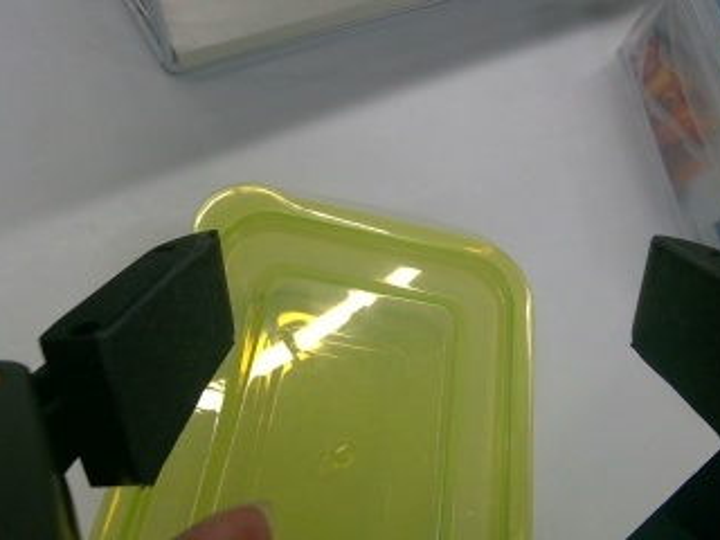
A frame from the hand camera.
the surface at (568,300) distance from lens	218mm
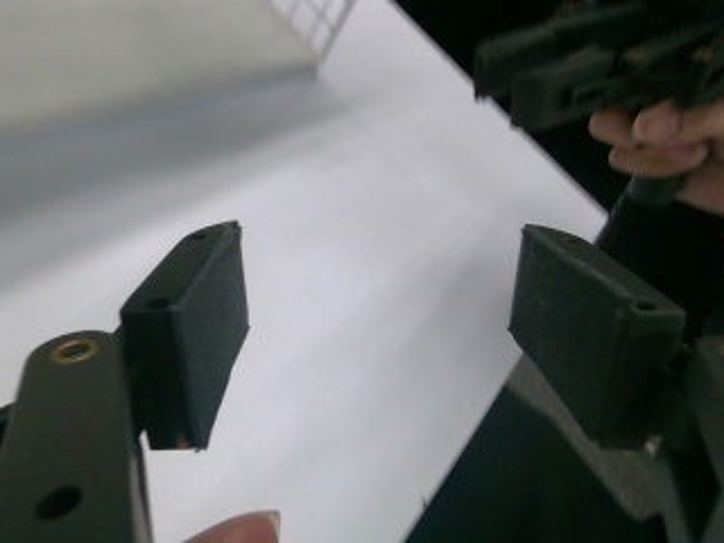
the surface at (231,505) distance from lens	199mm
